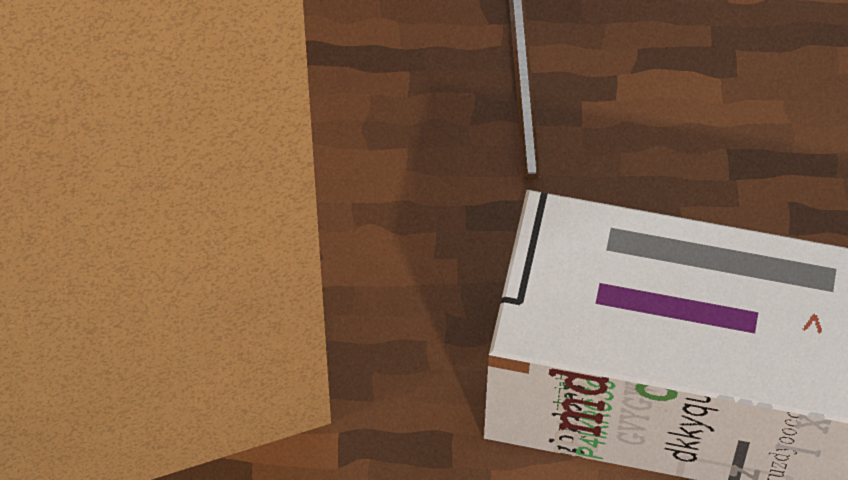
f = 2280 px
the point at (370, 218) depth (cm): 56.3
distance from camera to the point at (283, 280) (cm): 47.2
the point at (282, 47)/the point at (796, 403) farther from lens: point at (796, 403)
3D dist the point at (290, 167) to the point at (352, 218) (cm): 12.5
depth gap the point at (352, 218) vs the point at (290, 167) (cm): 12.4
